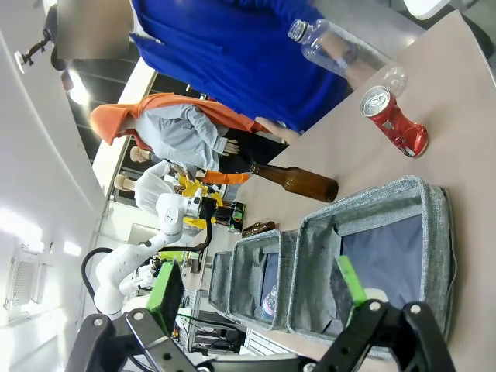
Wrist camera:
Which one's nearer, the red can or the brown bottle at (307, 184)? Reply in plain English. Closer: the red can
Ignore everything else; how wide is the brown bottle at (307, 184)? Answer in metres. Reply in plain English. About 0.050 m.
